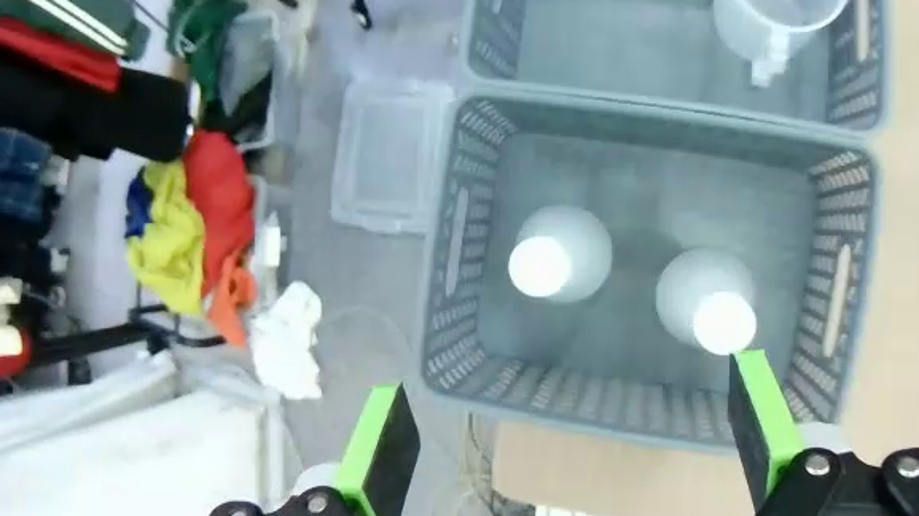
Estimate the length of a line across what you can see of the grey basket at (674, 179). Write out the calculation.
Actual size ≈ 22.5 cm
Opposite edges: (624, 434), (672, 108)
Size in the image = √((672 - 624)² + (434 - 108)²) = 330 px
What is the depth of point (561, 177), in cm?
50.5
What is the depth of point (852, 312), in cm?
35.0
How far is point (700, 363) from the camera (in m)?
0.48
